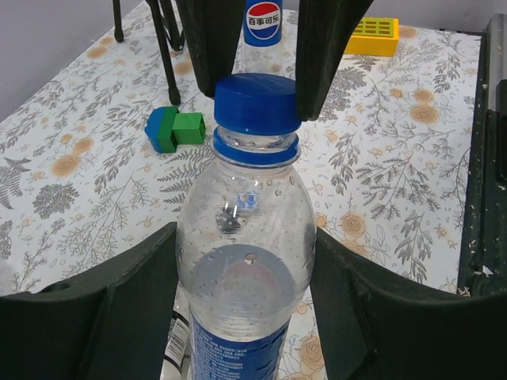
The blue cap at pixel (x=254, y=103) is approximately 1 in in width.
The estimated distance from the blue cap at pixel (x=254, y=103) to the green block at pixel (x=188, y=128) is 14 in.
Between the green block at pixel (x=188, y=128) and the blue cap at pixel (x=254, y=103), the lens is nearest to the blue cap.
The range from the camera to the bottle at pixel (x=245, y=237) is 4 in.
